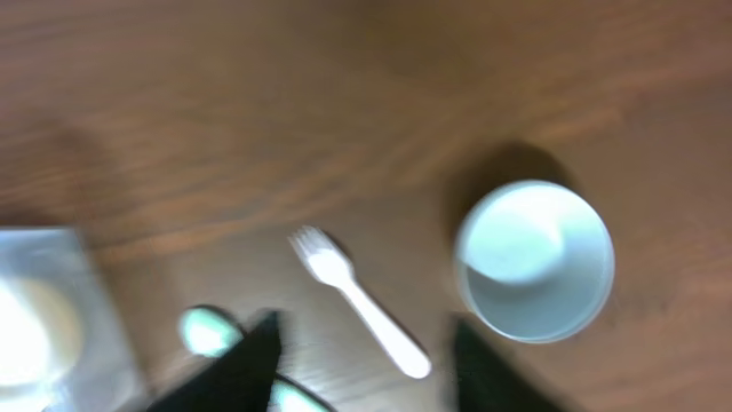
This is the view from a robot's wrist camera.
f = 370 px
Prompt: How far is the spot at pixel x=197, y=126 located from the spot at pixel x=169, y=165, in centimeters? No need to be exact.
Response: approximately 4 centimeters

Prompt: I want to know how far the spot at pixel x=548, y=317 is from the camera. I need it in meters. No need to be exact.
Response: approximately 0.30 meters

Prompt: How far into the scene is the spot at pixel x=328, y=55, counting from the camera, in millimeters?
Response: approximately 310 millimeters

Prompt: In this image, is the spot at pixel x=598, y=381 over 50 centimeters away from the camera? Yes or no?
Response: no

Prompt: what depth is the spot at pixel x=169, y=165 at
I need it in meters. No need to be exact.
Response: approximately 0.30 meters

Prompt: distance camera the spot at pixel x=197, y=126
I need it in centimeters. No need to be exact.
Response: approximately 30 centimeters

